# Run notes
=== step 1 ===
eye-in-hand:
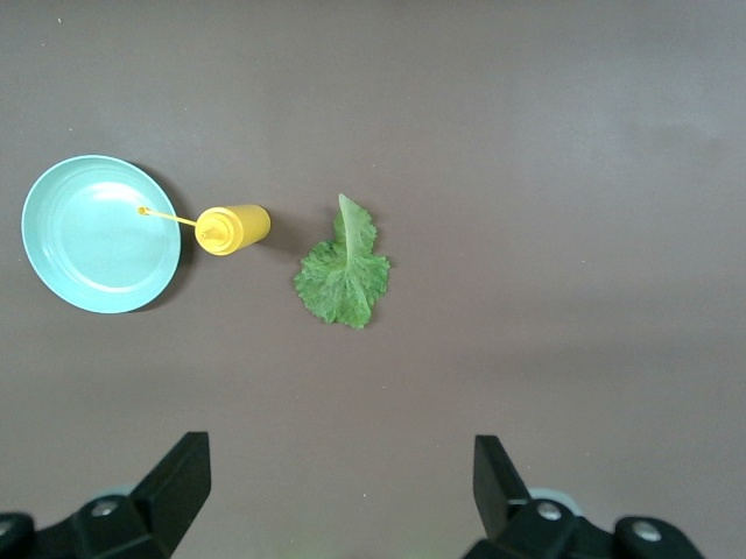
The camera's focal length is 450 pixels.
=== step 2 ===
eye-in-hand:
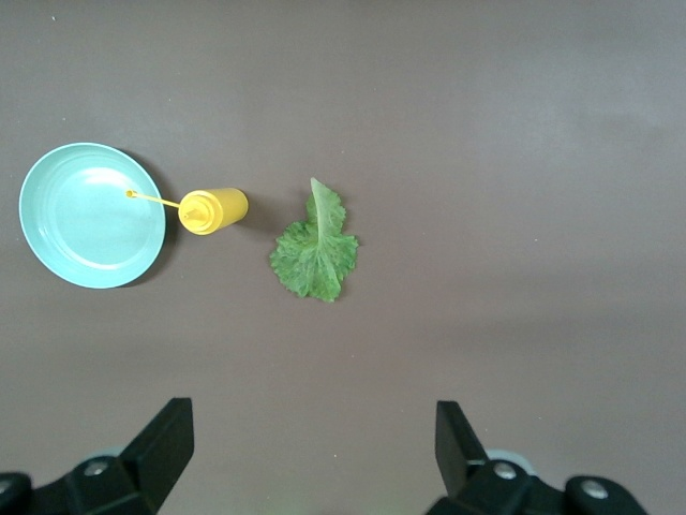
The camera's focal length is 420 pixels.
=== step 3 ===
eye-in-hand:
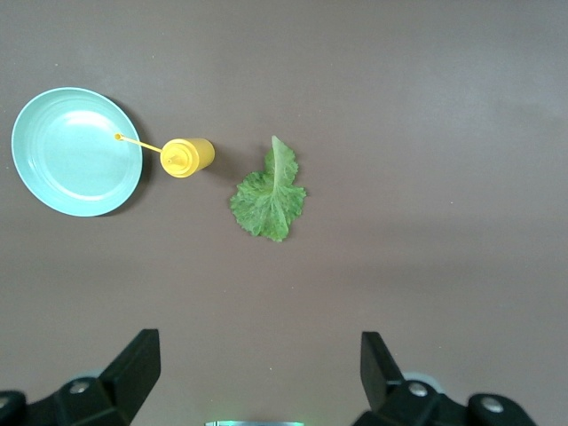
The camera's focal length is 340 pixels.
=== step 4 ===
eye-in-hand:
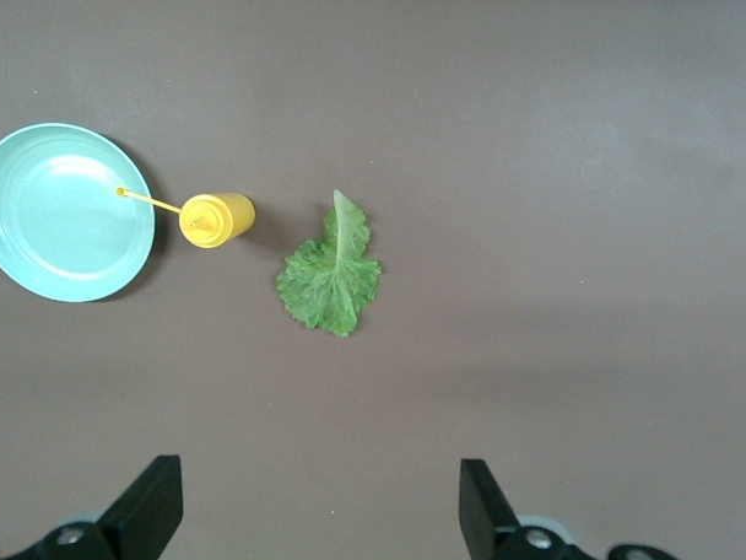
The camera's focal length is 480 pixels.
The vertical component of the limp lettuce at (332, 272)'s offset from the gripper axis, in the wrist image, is 4.2 cm up.
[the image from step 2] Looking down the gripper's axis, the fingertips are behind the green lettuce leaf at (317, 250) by 42.0 cm.
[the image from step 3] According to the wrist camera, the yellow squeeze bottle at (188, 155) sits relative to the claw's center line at 10.1 cm up.
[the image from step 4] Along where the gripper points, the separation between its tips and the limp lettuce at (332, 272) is 40.8 cm.
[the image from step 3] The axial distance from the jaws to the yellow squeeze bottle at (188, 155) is 26.8 cm.
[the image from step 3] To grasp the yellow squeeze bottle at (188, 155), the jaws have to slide left.
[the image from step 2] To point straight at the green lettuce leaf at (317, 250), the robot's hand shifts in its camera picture up.
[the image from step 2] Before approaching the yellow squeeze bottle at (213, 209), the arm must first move 12.7 cm to the left and 8.0 cm up.
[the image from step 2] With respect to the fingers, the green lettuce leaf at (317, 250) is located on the left.
